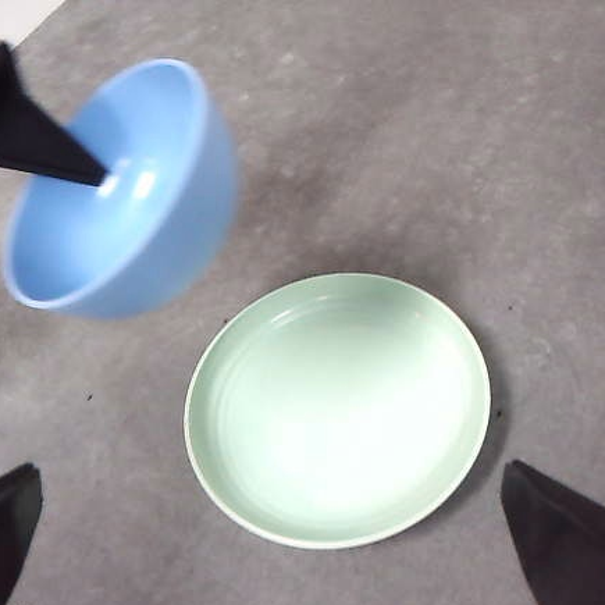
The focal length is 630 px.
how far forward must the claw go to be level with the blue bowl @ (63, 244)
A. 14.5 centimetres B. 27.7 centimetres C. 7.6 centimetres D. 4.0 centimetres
B
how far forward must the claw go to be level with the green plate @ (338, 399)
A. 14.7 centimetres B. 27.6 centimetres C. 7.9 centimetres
B
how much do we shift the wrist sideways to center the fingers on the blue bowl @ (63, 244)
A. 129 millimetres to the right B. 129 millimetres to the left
B
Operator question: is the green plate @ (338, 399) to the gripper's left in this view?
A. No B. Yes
A
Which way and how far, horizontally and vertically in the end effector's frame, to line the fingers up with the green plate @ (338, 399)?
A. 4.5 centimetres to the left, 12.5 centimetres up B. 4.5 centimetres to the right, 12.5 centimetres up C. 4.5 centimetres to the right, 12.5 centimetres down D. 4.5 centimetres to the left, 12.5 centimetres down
C
